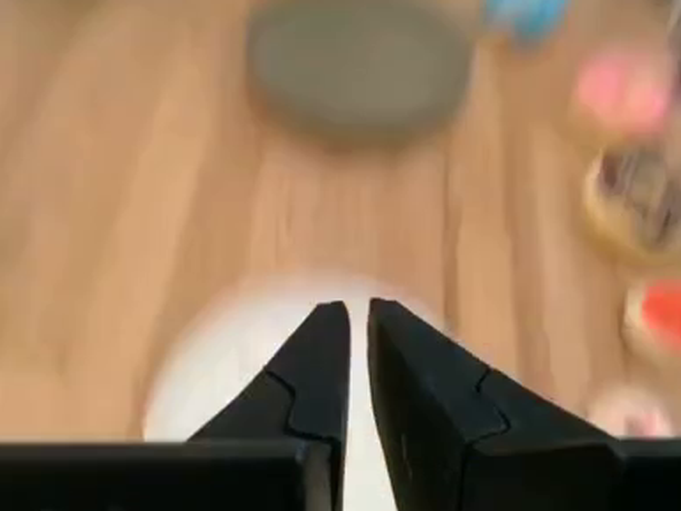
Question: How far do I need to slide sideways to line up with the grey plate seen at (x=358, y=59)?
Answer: Right: 0.039 m.

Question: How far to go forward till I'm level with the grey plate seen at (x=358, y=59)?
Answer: 0.417 m.

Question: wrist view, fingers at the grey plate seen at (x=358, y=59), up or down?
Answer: Up.

